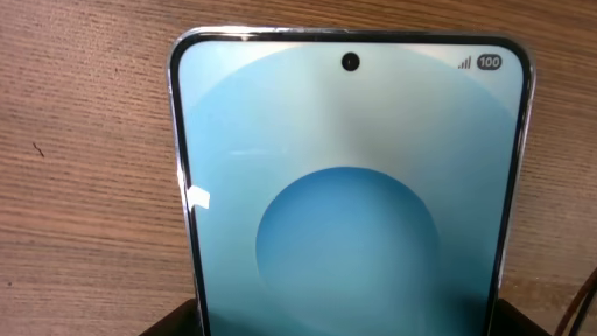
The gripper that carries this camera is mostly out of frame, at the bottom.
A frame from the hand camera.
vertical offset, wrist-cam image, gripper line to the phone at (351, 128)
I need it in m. 0.05 meters up in the wrist view.
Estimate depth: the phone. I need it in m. 0.07 meters or so.
